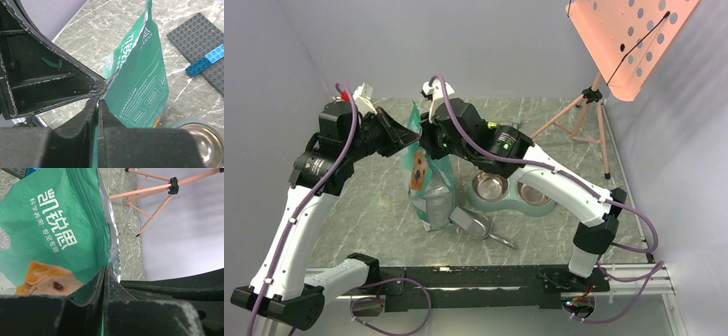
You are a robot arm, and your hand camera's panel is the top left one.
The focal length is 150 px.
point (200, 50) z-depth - 48 centimetres
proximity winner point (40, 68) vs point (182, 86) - point (40, 68)
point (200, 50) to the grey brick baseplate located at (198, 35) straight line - 5 centimetres
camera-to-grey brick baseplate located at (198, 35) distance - 49 centimetres
